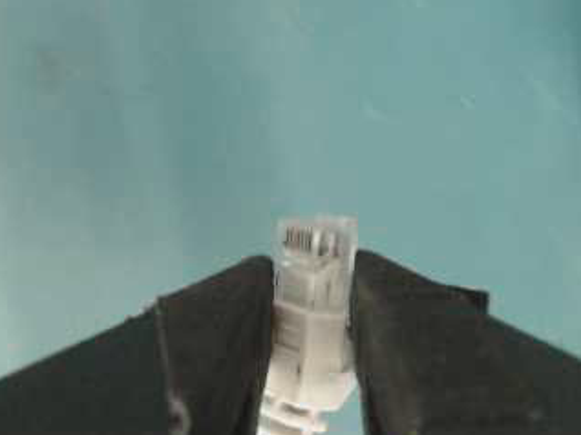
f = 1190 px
Prompt: For the log: distance between the spot at pixel 295,81 and the spot at pixel 373,167? I need it in centimetres.
Response: ~2.4 centimeters

Prompt: Give me the range from the camera to the spot at pixel 316,331. I need it in centimetres.
Response: ~15.8 centimeters

Prompt: Looking at this photo, is the spot at pixel 337,300 or the spot at pixel 295,81 farther from where the picture was taken?
Response: the spot at pixel 295,81

Prompt: In this picture, how far from the camera is the spot at pixel 373,167? I need it in centimetres.
Response: ~24.5 centimeters

